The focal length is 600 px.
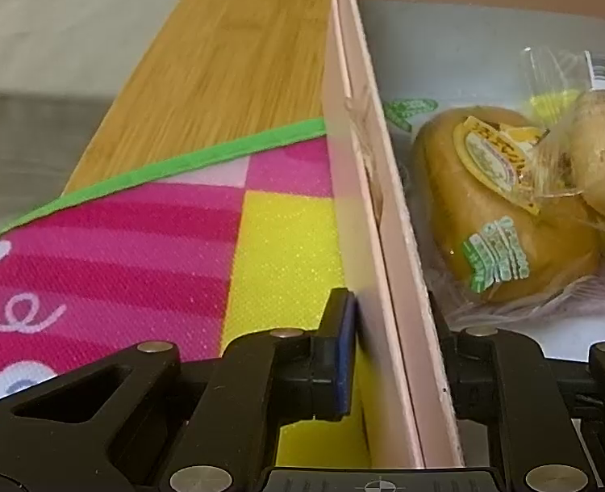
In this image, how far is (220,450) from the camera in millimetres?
71

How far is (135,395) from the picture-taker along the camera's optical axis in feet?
0.275

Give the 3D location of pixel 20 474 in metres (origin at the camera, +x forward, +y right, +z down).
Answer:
(0.064, -0.034, 0.028)

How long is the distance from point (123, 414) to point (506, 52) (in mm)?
202

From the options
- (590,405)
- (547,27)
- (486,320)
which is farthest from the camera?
(547,27)

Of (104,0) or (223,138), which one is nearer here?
(223,138)

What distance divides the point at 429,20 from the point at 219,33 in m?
0.134

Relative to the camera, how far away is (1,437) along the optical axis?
0.071m

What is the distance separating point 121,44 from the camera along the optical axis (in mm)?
431

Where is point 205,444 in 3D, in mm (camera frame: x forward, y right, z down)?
(72, -12, 25)

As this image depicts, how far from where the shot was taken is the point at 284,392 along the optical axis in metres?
0.098

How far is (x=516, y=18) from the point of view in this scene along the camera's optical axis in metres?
0.211

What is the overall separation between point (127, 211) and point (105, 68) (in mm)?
260

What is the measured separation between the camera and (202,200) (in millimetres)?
210

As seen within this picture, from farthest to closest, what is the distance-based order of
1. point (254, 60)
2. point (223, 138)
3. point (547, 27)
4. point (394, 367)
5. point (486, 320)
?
point (254, 60)
point (223, 138)
point (547, 27)
point (486, 320)
point (394, 367)

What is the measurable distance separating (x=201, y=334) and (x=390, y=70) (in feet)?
0.401

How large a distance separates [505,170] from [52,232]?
0.151 m

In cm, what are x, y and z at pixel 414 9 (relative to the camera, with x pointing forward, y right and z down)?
(20.8, 4.0, -8.7)

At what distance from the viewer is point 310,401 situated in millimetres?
99

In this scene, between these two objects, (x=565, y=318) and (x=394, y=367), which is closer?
(x=394, y=367)

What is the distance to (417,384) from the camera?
0.340 feet

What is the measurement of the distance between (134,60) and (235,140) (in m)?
0.230
